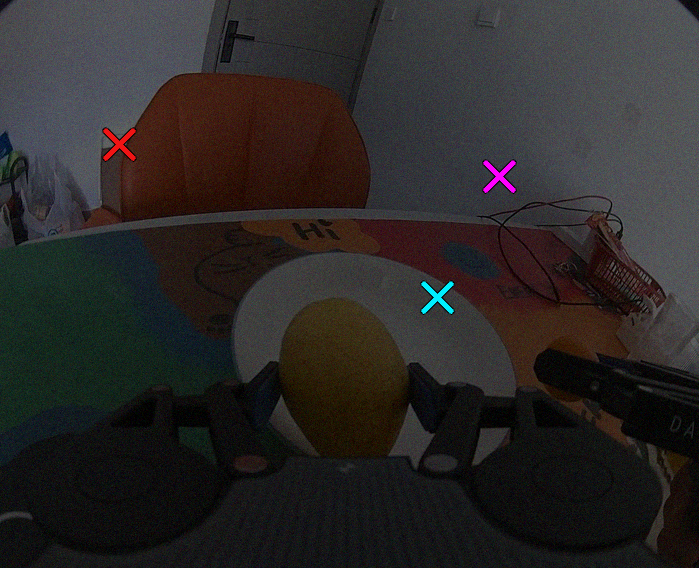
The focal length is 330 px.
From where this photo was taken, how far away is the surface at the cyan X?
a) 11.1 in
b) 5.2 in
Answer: a
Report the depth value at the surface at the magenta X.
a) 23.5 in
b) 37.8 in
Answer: b
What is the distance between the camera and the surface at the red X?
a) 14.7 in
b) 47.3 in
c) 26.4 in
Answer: b
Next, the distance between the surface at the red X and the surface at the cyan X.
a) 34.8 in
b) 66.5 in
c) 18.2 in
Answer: b
